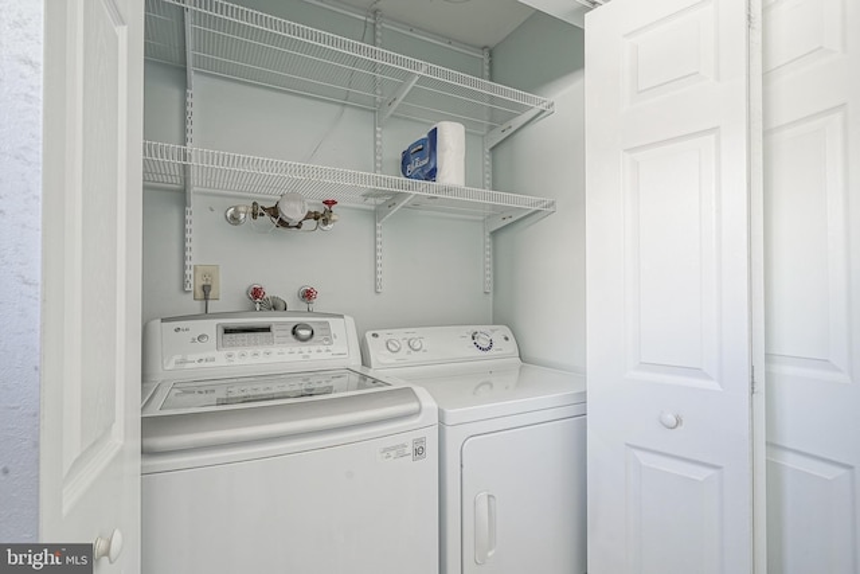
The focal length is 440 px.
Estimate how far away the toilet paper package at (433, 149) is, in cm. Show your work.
Edges: (401, 154), (465, 153)
True size ~ 26.4 cm
Size in the image = sqrt((465 - 401)**2 + (154 - 153)**2) = 64 px
Depth = focal length * true size / size in the image = 440 * 26.4 / 64 = 181.5 cm
